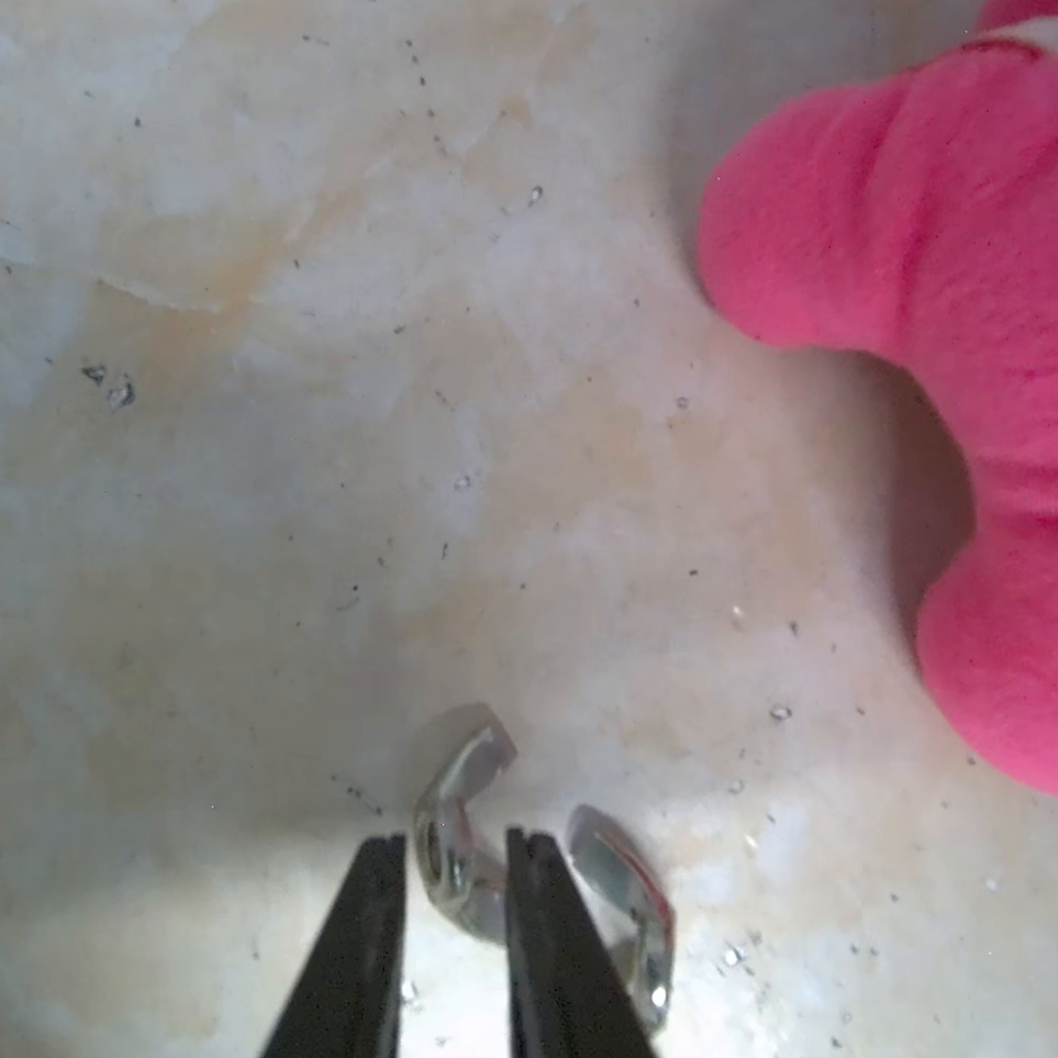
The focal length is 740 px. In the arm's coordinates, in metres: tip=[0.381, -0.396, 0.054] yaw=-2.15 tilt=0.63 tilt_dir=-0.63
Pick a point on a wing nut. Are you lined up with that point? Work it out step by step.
Wing nut: pixel (458, 853)
Going straight down, the gripper lands at: (471, 794)
Error right in the picture ≈ -0.003 m
Error up in the picture ≈ -0.009 m
Picture right, in the arm's axes = (cos(yaw), sin(yaw)) = (cos(-2.15), sin(-2.15)) = (-0.547, -0.837)
Picture up, in the arm's axes = (-sin(yaw), cos(yaw)) = (0.837, -0.547)
Move = error right * picture right + error up * picture up = -0.003 * (-0.547, -0.837) + (-0.009) * (0.837, -0.547) = (-0.006, 0.007) m
New position = tip + move = (0.381, -0.396) + (-0.006, 0.007) = (0.375, -0.389) m
Distance to move = sqrt((-0.006)^2 + 0.007^2) = 0.009 m
Lined up (within 0.02 m)? 0.009 < 0.02, so yes
